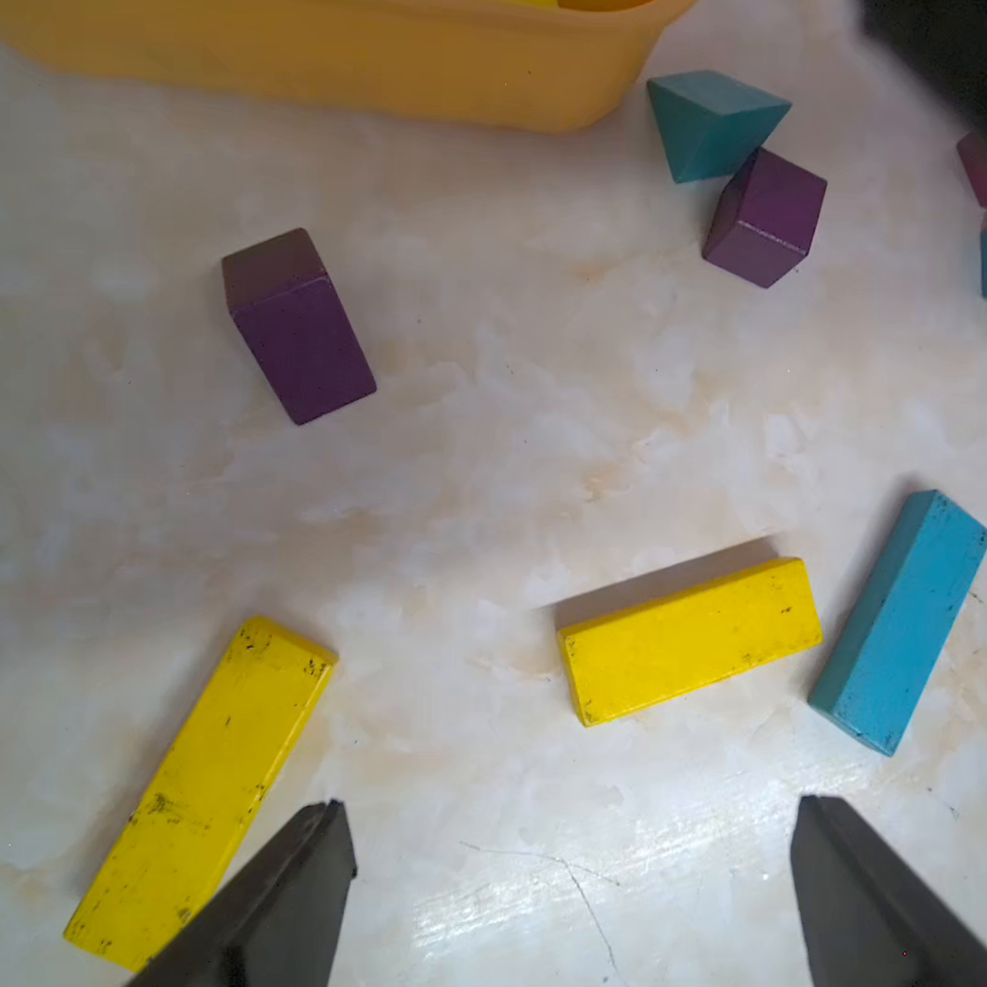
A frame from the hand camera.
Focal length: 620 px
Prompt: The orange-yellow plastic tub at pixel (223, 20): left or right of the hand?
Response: left

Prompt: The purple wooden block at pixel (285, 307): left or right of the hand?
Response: left

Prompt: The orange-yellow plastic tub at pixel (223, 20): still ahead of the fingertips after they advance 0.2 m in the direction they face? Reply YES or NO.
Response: NO

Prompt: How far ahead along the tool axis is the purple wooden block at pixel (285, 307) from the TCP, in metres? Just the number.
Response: 0.123

